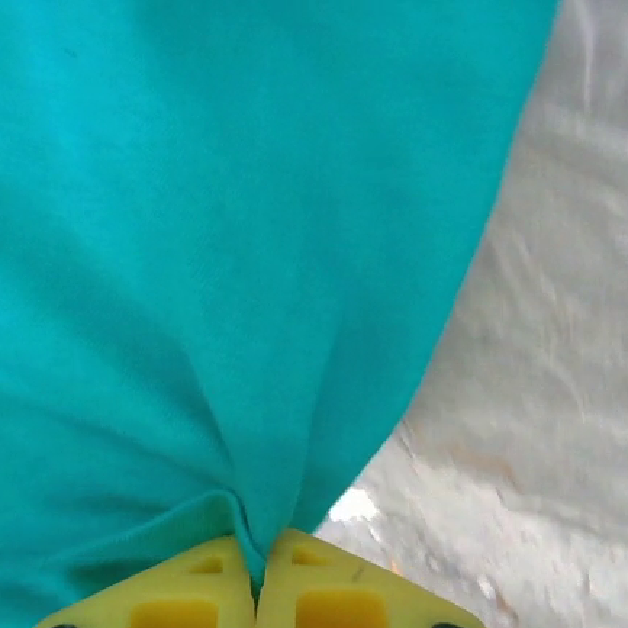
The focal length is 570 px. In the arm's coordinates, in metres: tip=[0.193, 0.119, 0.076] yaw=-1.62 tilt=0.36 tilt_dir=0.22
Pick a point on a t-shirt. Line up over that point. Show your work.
T-shirt: at (116, 248)
Going straight down, the gripper lands at: (266, 504)
Gap right in the image ≈ -0.037 m
Gap up in the image ≈ 0.056 m
Image right, in the arm's axes = (cos(yaw), sin(yaw)) = (cos(-1.62), sin(-1.62)) = (-0.049, -0.999)
Image up, in the arm's axes = (-sin(yaw), cos(yaw)) = (0.999, -0.049)
Move = gap right × image right + gap up × image up = -0.037 × (-0.049, -0.999) + 0.056 × (0.999, -0.049) = (0.058, 0.034) m
New position = tip + move = (0.193, 0.119) + (0.058, 0.034) = (0.251, 0.153) m
Distance to move = √(0.058² + 0.034²) = 0.067 m
Lined up before the move (within 0.02 m)? 0.067 ≥ 0.02, so no
